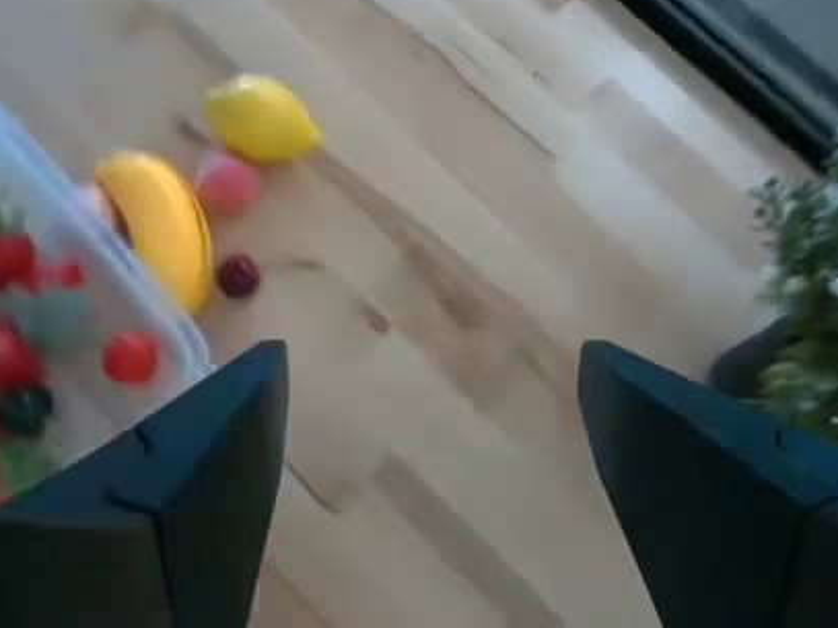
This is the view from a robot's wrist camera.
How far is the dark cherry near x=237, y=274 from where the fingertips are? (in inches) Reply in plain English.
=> Straight-line range from the fingertips to the dark cherry near x=237, y=274: 9.3 inches.
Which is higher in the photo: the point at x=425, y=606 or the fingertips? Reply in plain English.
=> The fingertips are higher in the photo.
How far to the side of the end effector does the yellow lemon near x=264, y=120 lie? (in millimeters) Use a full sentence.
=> The side offset from the fingertips to the yellow lemon near x=264, y=120 works out to 74 millimeters left.
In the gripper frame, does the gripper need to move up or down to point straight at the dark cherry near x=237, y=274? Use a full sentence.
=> In the tool frame, the vertical direction toward the dark cherry near x=237, y=274 is down.
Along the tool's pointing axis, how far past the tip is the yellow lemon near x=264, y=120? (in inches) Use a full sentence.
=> Along the tool axis, the yellow lemon near x=264, y=120 sits beyond the tool tip by 9.8 inches.
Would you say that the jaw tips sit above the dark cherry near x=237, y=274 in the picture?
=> No.
